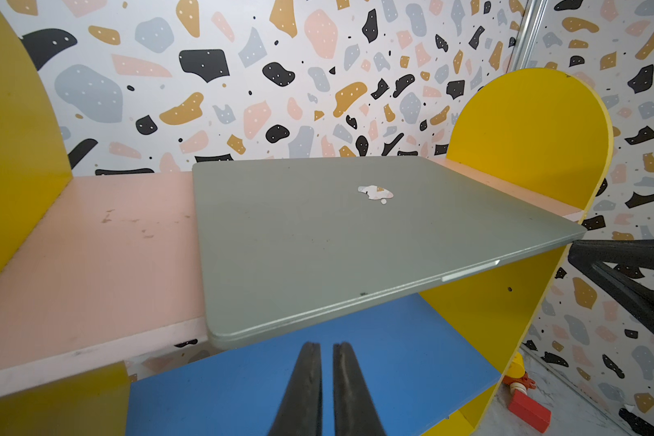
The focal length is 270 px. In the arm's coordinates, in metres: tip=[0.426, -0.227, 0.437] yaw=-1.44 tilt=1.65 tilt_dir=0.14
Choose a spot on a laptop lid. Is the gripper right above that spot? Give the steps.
Laptop lid: pixel (325, 243)
Spot straight below the gripper: (325, 399)
Offset right in the image: about -0.003 m
Offset up in the image: about 0.073 m
Image right, in the arm's axes = (cos(yaw), sin(yaw)) = (cos(-1.44), sin(-1.44)) = (0.130, -0.991)
Image up, in the arm's axes = (-sin(yaw), cos(yaw)) = (0.991, 0.130)
Move = offset right * image right + offset up * image up = -0.003 * (0.130, -0.991) + 0.073 * (0.991, 0.130) = (0.072, 0.012) m
Target = tip + move = (0.426, -0.227) + (0.072, 0.012) = (0.498, -0.215) m
Length of the move = sqrt(0.072^2 + 0.012^2) = 0.073 m
Lined up (within 0.02 m)? 0.073 >= 0.02, so no
